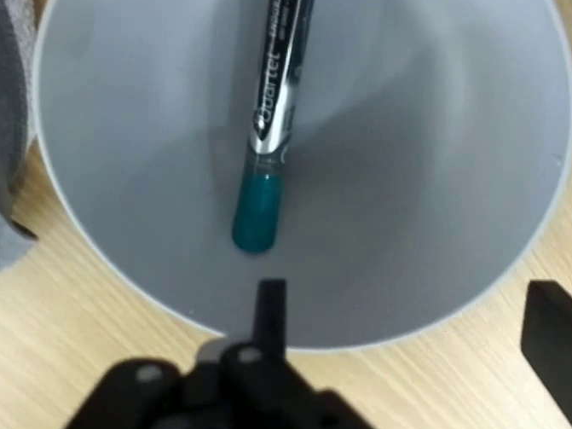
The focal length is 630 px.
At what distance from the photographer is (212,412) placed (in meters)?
0.113

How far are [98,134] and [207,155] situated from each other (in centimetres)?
5.0

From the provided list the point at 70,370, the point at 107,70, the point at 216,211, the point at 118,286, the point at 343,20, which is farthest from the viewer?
the point at 70,370

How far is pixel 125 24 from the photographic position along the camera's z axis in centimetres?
20.5

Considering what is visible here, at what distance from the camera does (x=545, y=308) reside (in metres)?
0.151

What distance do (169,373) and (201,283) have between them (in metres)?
0.135

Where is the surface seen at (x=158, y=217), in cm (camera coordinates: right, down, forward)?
(-5.0, 0.1, 24.8)

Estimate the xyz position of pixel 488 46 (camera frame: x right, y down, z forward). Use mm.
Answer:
(67, -55, 209)

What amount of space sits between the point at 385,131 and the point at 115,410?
177mm

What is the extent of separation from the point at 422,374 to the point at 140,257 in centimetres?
17.3

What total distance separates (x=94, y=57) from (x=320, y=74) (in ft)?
0.281

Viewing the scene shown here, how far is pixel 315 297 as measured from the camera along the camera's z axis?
0.840 feet

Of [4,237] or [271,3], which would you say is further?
[4,237]

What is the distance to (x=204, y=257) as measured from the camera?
0.840 feet

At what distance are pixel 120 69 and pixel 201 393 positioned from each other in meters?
0.136

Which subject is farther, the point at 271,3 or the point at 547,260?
the point at 547,260

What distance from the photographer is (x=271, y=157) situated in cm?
25.1

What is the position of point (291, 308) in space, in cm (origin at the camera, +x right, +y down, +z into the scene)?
(0.2, 3.8, 25.2)

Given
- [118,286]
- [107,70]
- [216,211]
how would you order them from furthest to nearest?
1. [118,286]
2. [216,211]
3. [107,70]

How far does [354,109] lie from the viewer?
0.251m

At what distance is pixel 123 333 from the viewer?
341mm

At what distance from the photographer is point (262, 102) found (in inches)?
9.39

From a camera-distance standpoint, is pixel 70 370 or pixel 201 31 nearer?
pixel 201 31
